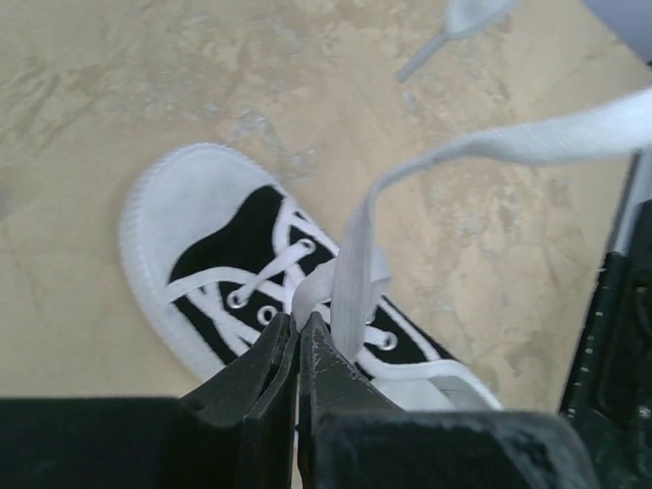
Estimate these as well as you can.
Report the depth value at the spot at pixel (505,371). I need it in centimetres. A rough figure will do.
approx. 30 centimetres

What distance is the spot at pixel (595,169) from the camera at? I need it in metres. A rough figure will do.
approx. 0.38 metres

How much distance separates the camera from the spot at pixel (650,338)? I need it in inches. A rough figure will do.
approx. 13 inches

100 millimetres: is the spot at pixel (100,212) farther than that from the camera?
yes

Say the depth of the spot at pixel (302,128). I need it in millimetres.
approx. 285 millimetres

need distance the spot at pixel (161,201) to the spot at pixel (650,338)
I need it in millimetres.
approx. 357 millimetres

